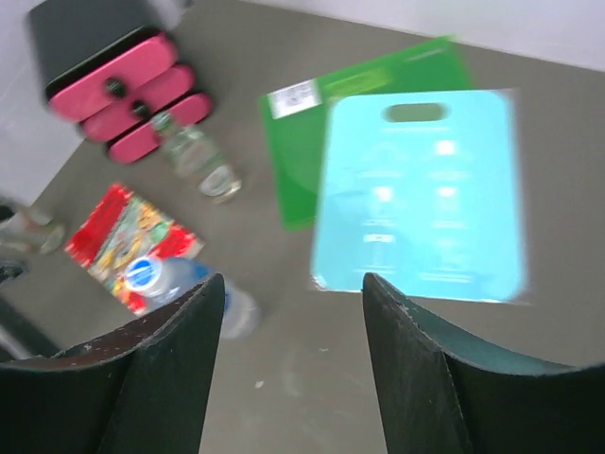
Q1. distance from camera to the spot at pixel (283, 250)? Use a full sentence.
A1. Measured from the camera, the spot at pixel (283, 250) is 51.1 cm away.

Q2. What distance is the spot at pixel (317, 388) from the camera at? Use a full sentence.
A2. The scene depth at the spot at pixel (317, 388) is 43.3 cm.

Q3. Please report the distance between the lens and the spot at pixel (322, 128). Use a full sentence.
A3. The spot at pixel (322, 128) lies at roughly 56.8 cm from the camera.

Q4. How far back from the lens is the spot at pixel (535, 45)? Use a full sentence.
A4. The spot at pixel (535, 45) lies at roughly 51.8 cm from the camera.

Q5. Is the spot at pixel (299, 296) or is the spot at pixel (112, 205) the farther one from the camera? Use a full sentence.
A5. Ranking the spot at pixel (299, 296) and the spot at pixel (112, 205) by depth, the farther comes out as the spot at pixel (112, 205).

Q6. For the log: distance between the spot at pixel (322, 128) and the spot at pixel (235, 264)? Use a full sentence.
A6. The straight-line distance between the spot at pixel (322, 128) and the spot at pixel (235, 264) is 24.4 cm.

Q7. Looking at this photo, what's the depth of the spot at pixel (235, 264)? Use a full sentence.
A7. From where the picture was taken, the spot at pixel (235, 264) is about 52.0 cm away.

